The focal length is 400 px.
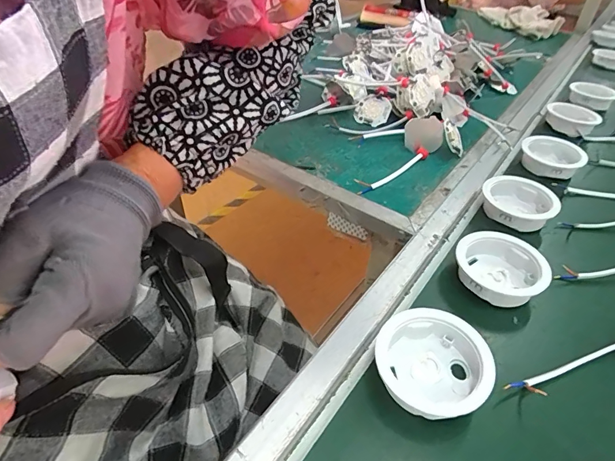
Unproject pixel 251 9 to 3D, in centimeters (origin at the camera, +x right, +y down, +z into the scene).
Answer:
(-3.5, -14.2, 26.4)

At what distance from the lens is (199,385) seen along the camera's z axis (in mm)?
328

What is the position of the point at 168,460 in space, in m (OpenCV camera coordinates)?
(-0.103, 0.173, 0.313)

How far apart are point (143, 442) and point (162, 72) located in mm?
273

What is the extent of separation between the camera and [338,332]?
273mm

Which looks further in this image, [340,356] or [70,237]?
[340,356]

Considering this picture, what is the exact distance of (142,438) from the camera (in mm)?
314

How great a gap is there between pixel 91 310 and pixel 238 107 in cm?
17.2

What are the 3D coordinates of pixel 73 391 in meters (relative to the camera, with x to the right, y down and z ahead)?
(-0.143, 0.099, 0.262)

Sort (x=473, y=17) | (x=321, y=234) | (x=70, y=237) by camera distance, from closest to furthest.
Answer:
(x=70, y=237) → (x=473, y=17) → (x=321, y=234)

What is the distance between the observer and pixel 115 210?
26.0 cm

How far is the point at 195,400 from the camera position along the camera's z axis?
32.2 centimetres

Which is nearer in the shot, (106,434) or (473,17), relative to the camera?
(106,434)

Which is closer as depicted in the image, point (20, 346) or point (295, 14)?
point (20, 346)

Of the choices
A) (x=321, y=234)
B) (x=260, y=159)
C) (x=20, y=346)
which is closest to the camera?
(x=20, y=346)

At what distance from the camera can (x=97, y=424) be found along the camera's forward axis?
27.7cm

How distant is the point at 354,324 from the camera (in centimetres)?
28.0

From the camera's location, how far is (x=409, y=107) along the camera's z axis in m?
0.534

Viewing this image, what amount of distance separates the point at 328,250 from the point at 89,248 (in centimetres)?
122.8

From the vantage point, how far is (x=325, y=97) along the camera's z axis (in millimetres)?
605

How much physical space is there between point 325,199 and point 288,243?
1054 mm

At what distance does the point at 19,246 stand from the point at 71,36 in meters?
0.110

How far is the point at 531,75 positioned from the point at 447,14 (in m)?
0.430
